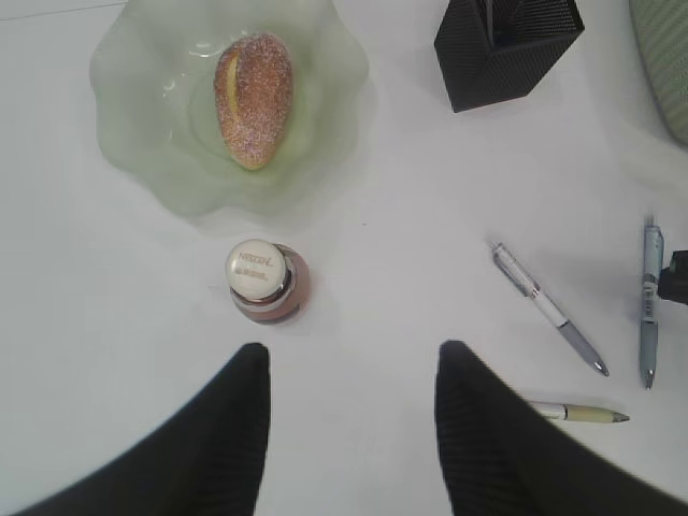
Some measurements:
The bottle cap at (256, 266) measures 3.2 cm across.
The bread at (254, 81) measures 5.9 cm across.
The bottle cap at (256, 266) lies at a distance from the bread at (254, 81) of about 18.7 cm.
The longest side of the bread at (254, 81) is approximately 10.8 cm.
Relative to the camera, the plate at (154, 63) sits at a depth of 45.7 cm.
